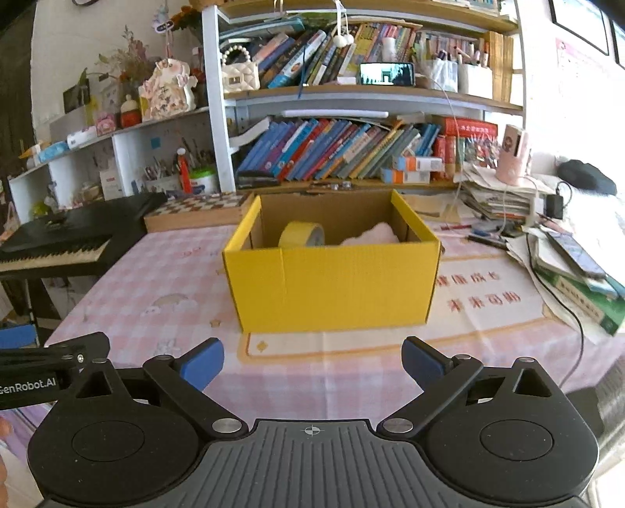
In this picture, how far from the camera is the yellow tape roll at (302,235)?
Estimated at 421 mm.
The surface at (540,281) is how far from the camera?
Roughly 388 mm from the viewpoint.
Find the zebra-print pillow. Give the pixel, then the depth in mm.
I can't see the zebra-print pillow here.
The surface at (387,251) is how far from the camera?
Estimated at 295 mm.
